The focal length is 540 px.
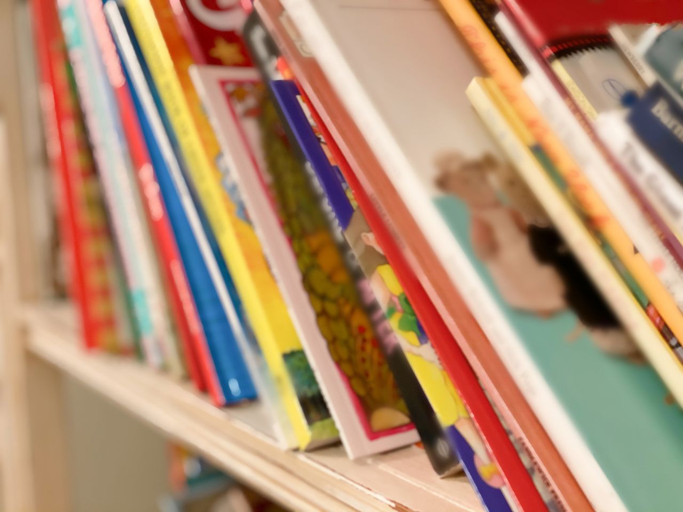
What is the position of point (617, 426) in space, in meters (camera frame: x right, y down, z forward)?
(0.13, 0.08, 0.25)

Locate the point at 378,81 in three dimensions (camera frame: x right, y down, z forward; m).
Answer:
(0.02, -0.10, 0.30)

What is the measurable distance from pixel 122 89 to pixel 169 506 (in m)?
0.47

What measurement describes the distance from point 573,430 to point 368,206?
154mm

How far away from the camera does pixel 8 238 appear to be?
2.70 feet

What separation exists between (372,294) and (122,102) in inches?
12.2

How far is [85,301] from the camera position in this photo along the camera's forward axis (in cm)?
62

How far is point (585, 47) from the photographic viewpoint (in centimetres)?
27

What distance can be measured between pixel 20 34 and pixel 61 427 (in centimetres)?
61

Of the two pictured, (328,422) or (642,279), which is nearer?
(642,279)

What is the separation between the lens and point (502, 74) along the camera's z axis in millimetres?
300

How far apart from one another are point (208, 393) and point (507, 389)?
29cm

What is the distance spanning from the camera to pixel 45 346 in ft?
2.46

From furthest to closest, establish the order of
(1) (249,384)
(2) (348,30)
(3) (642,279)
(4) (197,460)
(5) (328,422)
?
(4) (197,460) > (1) (249,384) > (5) (328,422) > (2) (348,30) > (3) (642,279)

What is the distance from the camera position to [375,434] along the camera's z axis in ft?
1.17

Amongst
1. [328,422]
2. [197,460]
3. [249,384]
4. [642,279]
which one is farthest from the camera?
[197,460]

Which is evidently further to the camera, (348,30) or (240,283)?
(240,283)

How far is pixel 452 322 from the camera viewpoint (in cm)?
27

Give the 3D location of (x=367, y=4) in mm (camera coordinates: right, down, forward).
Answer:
(16, -155, 335)

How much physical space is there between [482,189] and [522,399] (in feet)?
0.36

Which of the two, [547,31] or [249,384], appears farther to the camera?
[249,384]

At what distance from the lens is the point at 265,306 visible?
0.39m

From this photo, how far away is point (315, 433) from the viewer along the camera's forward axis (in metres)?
0.36
